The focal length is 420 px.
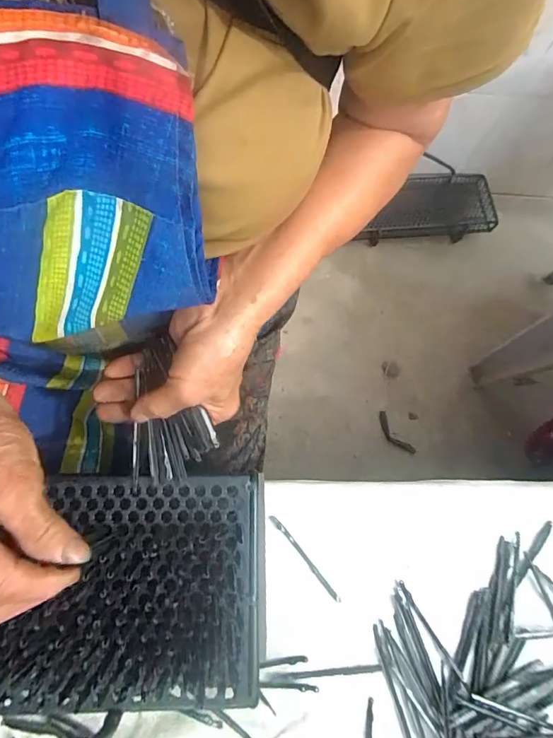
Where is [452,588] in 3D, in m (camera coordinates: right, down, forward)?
(0.153, 0.190, 0.398)

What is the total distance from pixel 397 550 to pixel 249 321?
262mm

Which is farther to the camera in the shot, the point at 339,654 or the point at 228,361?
the point at 339,654

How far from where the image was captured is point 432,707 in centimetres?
37.4

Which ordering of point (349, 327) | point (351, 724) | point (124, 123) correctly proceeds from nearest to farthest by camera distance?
1. point (124, 123)
2. point (351, 724)
3. point (349, 327)

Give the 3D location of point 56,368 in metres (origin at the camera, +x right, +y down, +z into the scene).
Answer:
(-0.216, -0.002, 0.404)

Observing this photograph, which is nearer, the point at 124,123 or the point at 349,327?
the point at 124,123

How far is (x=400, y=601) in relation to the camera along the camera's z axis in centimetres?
39.1

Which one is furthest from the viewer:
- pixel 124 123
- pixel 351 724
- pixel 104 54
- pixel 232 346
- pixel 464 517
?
pixel 464 517

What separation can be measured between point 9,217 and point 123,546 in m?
0.24

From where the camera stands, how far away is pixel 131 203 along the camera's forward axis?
186 mm

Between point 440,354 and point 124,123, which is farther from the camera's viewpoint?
point 440,354

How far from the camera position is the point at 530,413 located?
1.00 meters

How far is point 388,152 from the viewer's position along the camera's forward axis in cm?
30.0

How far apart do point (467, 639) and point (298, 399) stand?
61.4 cm

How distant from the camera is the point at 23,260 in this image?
7.48 inches

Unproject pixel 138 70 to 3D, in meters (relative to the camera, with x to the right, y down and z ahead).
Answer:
(-0.052, -0.113, 0.146)

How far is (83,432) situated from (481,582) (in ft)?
1.31

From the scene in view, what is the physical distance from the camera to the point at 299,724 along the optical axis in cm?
36.5

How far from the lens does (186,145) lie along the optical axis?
16.9 centimetres

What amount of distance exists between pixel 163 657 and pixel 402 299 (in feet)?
3.09

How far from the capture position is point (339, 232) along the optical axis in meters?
0.30

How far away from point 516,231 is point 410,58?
3.952 feet
